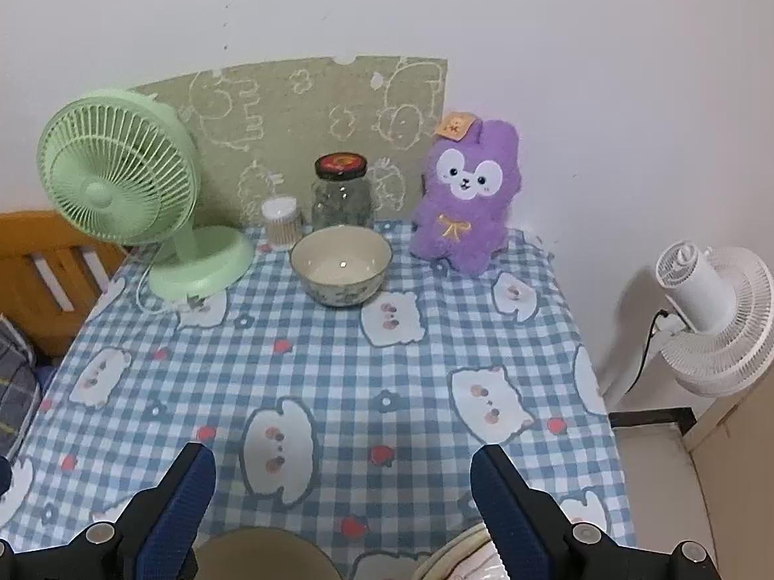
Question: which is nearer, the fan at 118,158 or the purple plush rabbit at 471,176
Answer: The fan is nearer.

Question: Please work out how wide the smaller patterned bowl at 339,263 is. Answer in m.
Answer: It measures about 0.121 m.

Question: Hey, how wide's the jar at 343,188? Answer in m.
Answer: Looks like 0.078 m.

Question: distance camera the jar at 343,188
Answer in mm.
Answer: Estimated at 518 mm.

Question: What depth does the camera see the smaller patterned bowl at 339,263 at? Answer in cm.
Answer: The smaller patterned bowl at 339,263 sits about 53.7 cm away.

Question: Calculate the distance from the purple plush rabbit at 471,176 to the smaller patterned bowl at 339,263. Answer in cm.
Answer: I'd say 21.4 cm.

